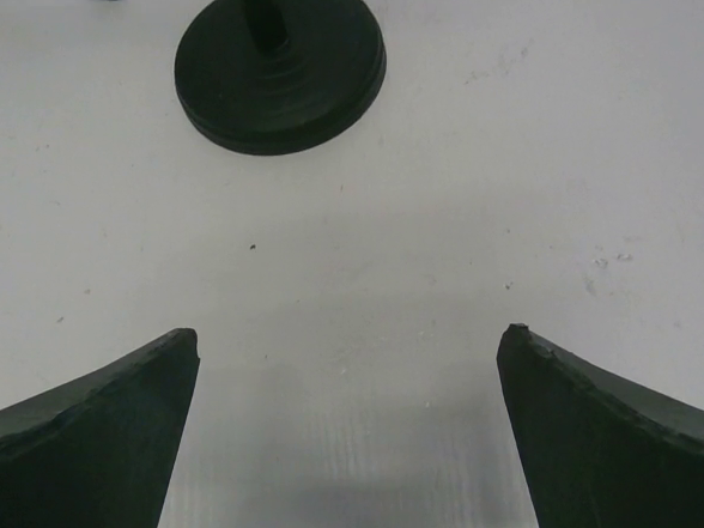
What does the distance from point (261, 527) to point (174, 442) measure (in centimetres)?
7.6

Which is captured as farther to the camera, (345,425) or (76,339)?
(76,339)

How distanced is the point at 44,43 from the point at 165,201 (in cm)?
14.4

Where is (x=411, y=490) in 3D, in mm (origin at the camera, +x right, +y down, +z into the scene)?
(21, 82, 184)

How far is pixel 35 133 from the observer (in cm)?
27.5

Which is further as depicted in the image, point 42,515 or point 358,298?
point 358,298

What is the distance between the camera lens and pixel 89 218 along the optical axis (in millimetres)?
249

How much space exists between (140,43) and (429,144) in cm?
17.6

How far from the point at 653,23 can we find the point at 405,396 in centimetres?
21.6

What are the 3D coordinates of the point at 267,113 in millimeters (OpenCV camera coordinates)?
(-39, -70, 241)

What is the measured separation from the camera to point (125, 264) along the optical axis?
23.6cm

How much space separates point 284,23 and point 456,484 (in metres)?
0.216

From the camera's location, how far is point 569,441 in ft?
0.334

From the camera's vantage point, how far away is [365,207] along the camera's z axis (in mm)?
232

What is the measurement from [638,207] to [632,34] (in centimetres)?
9.6

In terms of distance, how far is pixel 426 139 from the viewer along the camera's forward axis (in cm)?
24.1

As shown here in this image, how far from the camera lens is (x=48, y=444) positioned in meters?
0.075

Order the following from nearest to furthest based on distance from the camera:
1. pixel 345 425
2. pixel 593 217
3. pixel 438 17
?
pixel 345 425 < pixel 593 217 < pixel 438 17

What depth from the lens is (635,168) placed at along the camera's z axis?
222mm

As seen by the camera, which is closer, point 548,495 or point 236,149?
point 548,495

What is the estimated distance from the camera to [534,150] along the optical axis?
0.762 ft

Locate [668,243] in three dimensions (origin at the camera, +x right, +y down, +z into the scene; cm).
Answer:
(12.8, -0.8, 20.7)

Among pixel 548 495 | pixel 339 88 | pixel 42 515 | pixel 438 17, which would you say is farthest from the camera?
pixel 438 17
